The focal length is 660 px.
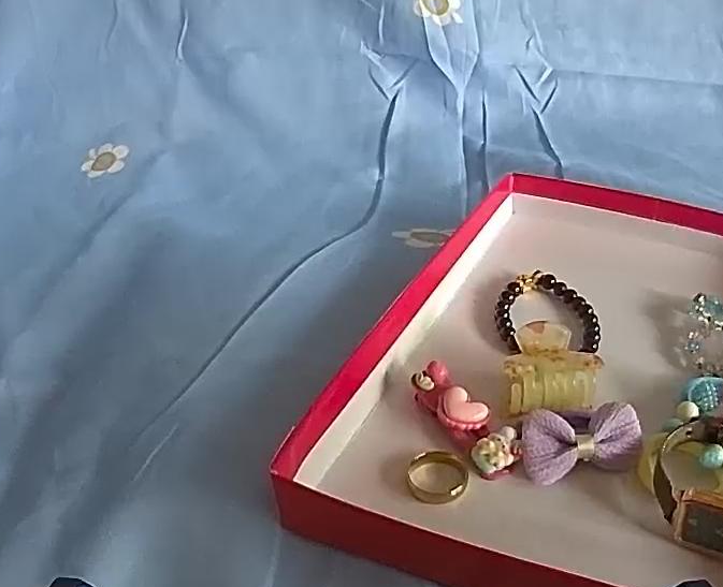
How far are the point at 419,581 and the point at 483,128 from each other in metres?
0.429

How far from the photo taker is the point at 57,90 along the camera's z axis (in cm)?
61.1

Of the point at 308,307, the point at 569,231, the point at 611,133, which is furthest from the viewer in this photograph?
the point at 611,133

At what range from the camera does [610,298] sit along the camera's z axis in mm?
338

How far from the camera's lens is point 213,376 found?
0.945 ft

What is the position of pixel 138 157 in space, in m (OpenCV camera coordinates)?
(-0.201, -0.128, 0.570)

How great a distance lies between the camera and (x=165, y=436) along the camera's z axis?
26.2 centimetres

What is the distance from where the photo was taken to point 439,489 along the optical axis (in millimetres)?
233

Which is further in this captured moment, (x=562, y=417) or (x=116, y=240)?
(x=116, y=240)

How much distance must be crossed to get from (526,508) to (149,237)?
1.082ft

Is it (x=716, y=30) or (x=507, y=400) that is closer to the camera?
(x=507, y=400)

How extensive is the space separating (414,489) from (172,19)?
0.527 meters

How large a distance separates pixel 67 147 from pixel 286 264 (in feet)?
1.158

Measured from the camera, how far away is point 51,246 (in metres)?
0.469

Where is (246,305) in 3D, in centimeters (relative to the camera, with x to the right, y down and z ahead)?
(-5.9, 0.5, 34.1)

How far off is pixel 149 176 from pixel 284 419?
350 millimetres

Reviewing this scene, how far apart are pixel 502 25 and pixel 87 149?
0.397 metres

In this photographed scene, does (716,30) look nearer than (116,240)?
No

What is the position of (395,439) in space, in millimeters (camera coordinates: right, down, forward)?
(13, 57, 256)

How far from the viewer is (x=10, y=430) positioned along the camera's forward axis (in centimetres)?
30.3

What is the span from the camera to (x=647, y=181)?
1.442 feet

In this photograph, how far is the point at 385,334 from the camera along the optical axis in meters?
0.281

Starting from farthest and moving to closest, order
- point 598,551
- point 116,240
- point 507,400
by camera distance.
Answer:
1. point 116,240
2. point 507,400
3. point 598,551
